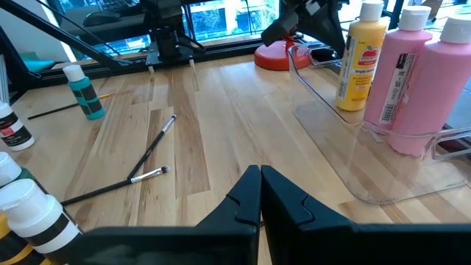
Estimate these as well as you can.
Input: How far off are the gripper fingertips from the yellow bottle located at x=366, y=29, in cm? Return JSON.
Output: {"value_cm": 31.3}
Input: How far are you from the pink bottle located at x=406, y=39? Measure from the fingertips. Answer in cm. Return JSON.
Output: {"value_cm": 27.9}
